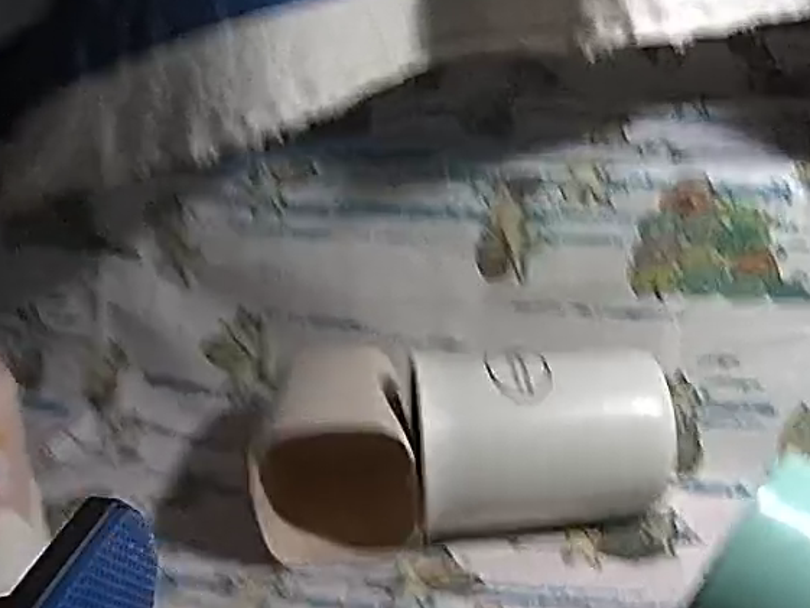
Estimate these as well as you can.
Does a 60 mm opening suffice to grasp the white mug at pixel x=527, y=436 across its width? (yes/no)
No
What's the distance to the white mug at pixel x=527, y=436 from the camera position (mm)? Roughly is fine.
369 mm
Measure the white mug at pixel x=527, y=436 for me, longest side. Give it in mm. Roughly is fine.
112 mm
